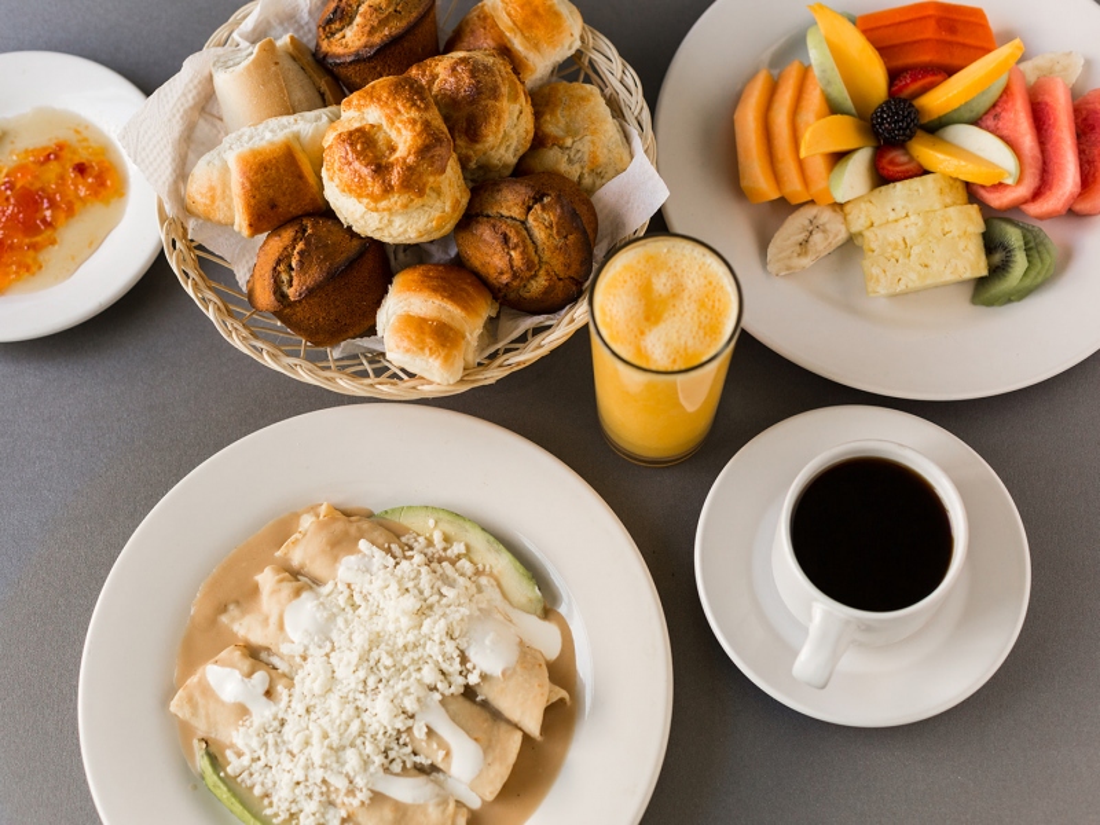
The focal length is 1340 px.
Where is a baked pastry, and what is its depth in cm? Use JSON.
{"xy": [393, 164], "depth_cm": 55.9}
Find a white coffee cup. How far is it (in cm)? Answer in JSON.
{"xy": [843, 616], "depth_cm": 53.7}
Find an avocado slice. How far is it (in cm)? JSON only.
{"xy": [476, 552], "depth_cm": 61.5}
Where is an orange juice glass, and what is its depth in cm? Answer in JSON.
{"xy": [663, 344], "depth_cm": 55.6}
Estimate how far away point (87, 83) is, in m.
0.701
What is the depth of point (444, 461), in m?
0.623
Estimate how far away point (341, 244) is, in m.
0.582
